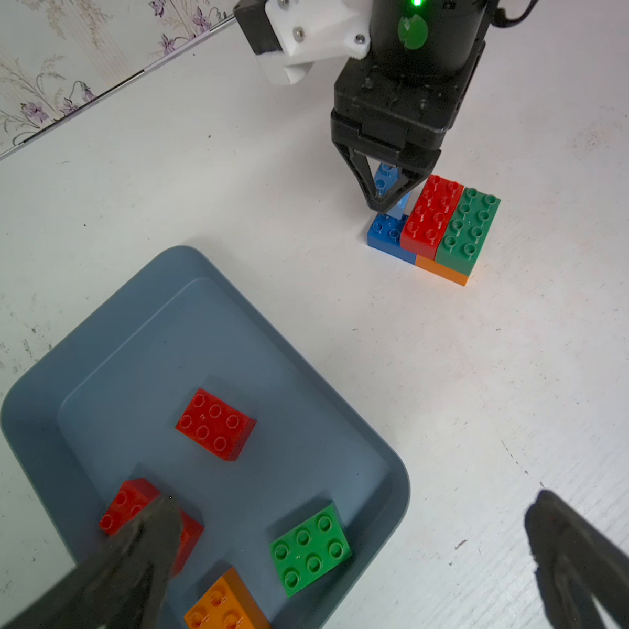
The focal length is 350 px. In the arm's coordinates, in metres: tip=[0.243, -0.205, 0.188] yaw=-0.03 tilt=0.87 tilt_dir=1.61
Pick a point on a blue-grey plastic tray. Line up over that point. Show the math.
Blue-grey plastic tray: pixel (38, 415)
Spot straight below the gripper: (377, 482)
Error right in the picture: about -0.274 m
Error up in the picture: about 0.047 m
Picture right, in the arm's axes = (cos(yaw), sin(yaw)) = (cos(-0.03), sin(-0.03)) = (1.000, -0.030)
Picture up, in the arm's axes = (-sin(yaw), cos(yaw)) = (0.030, 1.000)
Move = error right * picture right + error up * picture up = -0.274 * (1.000, -0.030) + 0.047 * (0.030, 1.000) = (-0.273, 0.055) m
Goal = tip + move = (0.243, -0.205) + (-0.273, 0.055) = (-0.030, -0.150) m
Distance to move = sqrt((-0.273)^2 + 0.055^2) = 0.278 m
Lined up before the move (within 0.02 m)? 0.278 >= 0.02, so no
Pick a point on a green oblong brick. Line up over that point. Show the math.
Green oblong brick: pixel (465, 227)
Spot straight below the gripper: (377, 482)
Error right in the picture: about 0.078 m
Error up in the picture: about 0.177 m
Picture right, in the arm's axes = (cos(yaw), sin(yaw)) = (cos(-0.03), sin(-0.03)) = (1.000, -0.030)
Picture up, in the arm's axes = (-sin(yaw), cos(yaw)) = (0.030, 1.000)
Move = error right * picture right + error up * picture up = 0.078 * (1.000, -0.030) + 0.177 * (0.030, 1.000) = (0.083, 0.175) m
Goal = tip + move = (0.243, -0.205) + (0.083, 0.175) = (0.326, -0.030) m
Distance to move = sqrt(0.083^2 + 0.175^2) = 0.194 m
Lined up before the move (within 0.02 m)? 0.194 >= 0.02, so no
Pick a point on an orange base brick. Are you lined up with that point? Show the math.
Orange base brick: pixel (443, 269)
Spot straight below the gripper: (377, 482)
Error right in the picture: about 0.061 m
Error up in the picture: about 0.157 m
Picture right, in the arm's axes = (cos(yaw), sin(yaw)) = (cos(-0.03), sin(-0.03)) = (1.000, -0.030)
Picture up, in the arm's axes = (-sin(yaw), cos(yaw)) = (0.030, 1.000)
Move = error right * picture right + error up * picture up = 0.061 * (1.000, -0.030) + 0.157 * (0.030, 1.000) = (0.066, 0.155) m
Goal = tip + move = (0.243, -0.205) + (0.066, 0.155) = (0.309, -0.050) m
Distance to move = sqrt(0.066^2 + 0.155^2) = 0.168 m
Lined up (within 0.02 m)? 0.168 >= 0.02, so no
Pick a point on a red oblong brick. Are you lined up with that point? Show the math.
Red oblong brick: pixel (432, 216)
Spot straight below the gripper: (377, 482)
Error right in the picture: about 0.051 m
Error up in the picture: about 0.188 m
Picture right, in the arm's axes = (cos(yaw), sin(yaw)) = (cos(-0.03), sin(-0.03)) = (1.000, -0.030)
Picture up, in the arm's axes = (-sin(yaw), cos(yaw)) = (0.030, 1.000)
Move = error right * picture right + error up * picture up = 0.051 * (1.000, -0.030) + 0.188 * (0.030, 1.000) = (0.057, 0.186) m
Goal = tip + move = (0.243, -0.205) + (0.057, 0.186) = (0.300, -0.019) m
Distance to move = sqrt(0.057^2 + 0.186^2) = 0.195 m
Lined up (within 0.02 m)? 0.195 >= 0.02, so no
